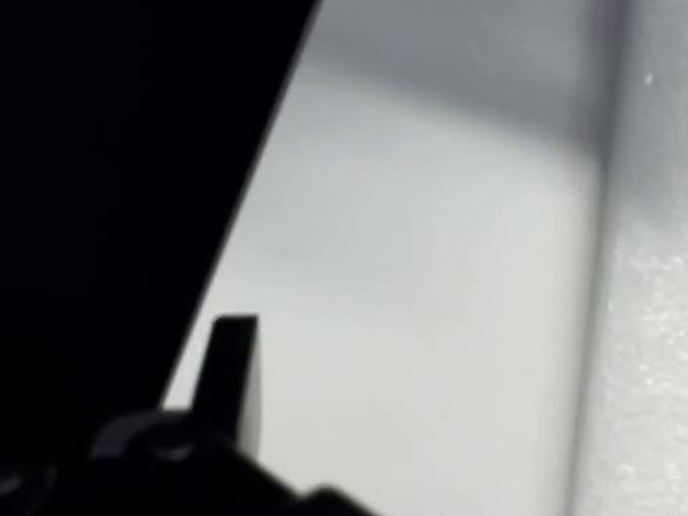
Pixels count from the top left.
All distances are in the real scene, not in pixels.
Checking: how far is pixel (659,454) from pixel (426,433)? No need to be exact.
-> 2 inches
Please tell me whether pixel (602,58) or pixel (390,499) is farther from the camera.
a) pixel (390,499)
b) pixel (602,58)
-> a) pixel (390,499)
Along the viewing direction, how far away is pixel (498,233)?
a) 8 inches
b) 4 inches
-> a) 8 inches
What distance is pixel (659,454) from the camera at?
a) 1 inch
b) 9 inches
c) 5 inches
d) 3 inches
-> b) 9 inches
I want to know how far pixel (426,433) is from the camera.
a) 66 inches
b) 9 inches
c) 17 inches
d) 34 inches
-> b) 9 inches
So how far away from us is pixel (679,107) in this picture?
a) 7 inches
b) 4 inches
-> a) 7 inches
